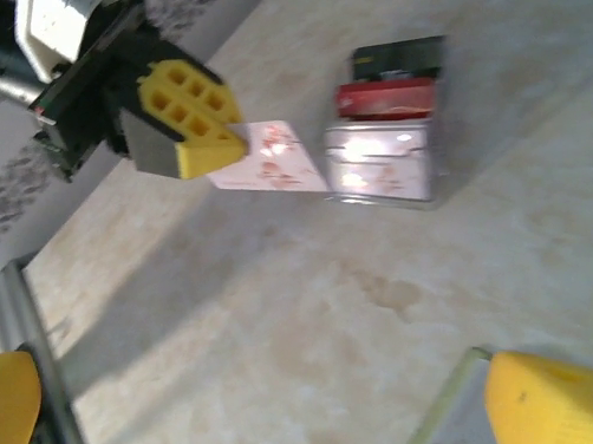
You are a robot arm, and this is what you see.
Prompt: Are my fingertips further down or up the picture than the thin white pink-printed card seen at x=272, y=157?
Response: Down.

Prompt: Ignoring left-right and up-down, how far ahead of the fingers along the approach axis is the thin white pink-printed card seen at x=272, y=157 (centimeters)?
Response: 16.9

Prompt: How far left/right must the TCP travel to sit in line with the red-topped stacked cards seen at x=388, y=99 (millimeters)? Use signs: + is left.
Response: -105

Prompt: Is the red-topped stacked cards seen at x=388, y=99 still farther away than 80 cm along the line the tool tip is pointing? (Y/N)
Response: N.

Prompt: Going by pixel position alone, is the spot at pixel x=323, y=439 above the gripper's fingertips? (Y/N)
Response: N.

